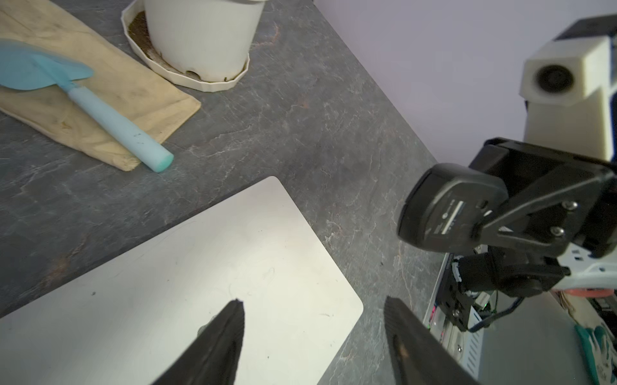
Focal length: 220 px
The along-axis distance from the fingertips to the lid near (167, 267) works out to 90 millimetres.
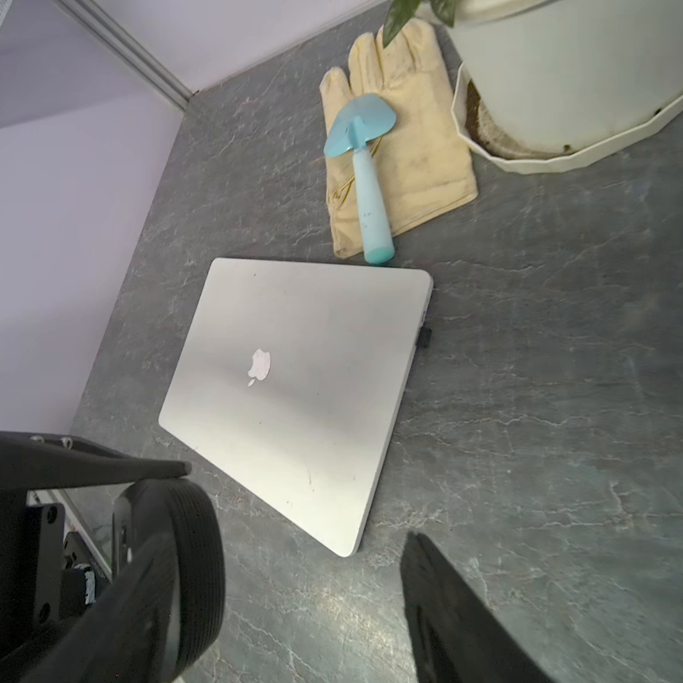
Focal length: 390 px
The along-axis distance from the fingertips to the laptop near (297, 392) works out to 235 millimetres.
